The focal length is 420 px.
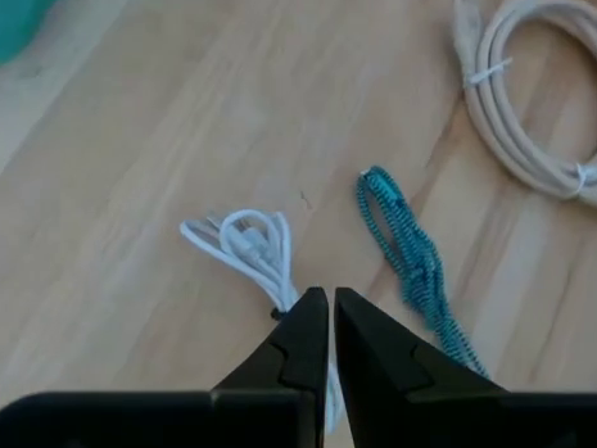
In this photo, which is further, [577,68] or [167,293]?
[577,68]

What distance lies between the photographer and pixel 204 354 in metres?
0.201

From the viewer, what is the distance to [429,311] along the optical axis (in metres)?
0.225

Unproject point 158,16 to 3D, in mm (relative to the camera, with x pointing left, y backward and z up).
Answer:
(75, -220, 111)

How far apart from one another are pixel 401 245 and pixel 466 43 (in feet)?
0.427

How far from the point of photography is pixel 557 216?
0.273 meters

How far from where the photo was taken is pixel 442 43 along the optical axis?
10.53 inches

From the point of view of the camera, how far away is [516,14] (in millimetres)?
257

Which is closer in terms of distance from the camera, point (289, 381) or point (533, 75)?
point (289, 381)

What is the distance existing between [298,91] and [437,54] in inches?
3.87

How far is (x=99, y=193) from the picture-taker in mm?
199

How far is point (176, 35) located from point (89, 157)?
0.264 ft

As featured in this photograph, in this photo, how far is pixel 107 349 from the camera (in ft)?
0.624

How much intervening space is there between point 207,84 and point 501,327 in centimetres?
22.0

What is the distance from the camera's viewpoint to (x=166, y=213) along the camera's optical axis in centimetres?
20.6

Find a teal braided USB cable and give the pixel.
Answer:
[408,270]

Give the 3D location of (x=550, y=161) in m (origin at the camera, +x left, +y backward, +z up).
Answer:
(-0.151, -0.252, 0.038)

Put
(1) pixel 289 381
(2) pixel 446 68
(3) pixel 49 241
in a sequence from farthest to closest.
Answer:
(2) pixel 446 68 → (3) pixel 49 241 → (1) pixel 289 381
